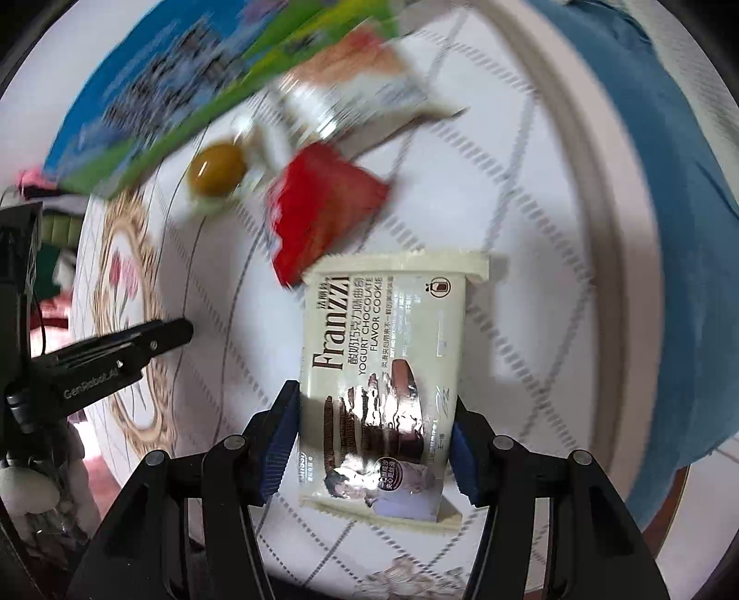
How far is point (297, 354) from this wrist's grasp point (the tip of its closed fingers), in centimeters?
4.2

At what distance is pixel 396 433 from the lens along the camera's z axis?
92mm

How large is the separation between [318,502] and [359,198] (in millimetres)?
130

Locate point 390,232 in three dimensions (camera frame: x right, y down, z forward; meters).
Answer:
(0.008, -0.034, 0.124)

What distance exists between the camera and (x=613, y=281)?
98mm

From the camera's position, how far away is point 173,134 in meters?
0.166

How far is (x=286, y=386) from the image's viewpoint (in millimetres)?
108

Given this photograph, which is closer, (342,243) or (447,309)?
(447,309)

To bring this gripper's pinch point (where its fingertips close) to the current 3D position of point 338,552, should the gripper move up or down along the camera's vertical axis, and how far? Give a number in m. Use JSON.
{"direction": "down", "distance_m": 0.130}

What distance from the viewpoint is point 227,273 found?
15.3 centimetres

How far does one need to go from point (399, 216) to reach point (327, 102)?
0.275 feet

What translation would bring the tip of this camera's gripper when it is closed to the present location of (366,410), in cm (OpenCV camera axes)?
(-0.3, -0.1, -3.3)

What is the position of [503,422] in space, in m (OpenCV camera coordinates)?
(0.059, 0.051, 0.111)

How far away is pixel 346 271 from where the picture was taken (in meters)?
0.105

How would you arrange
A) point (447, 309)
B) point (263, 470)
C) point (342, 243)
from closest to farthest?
point (263, 470)
point (447, 309)
point (342, 243)

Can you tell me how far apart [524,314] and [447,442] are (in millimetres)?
64

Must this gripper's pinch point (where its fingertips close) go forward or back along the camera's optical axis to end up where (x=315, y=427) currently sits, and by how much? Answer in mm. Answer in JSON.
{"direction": "back", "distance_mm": 28}

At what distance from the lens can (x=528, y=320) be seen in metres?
0.110

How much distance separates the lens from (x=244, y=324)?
14.9cm

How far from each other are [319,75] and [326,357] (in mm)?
165

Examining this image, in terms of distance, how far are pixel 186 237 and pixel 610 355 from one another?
0.268 m

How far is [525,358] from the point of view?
0.110 meters

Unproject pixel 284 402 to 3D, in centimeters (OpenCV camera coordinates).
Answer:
(-3.2, 3.4, 9.7)

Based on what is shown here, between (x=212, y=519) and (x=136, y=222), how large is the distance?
277 mm

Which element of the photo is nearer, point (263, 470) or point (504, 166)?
point (263, 470)

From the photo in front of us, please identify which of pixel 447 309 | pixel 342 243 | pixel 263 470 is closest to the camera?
pixel 263 470

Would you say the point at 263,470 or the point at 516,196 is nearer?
the point at 263,470
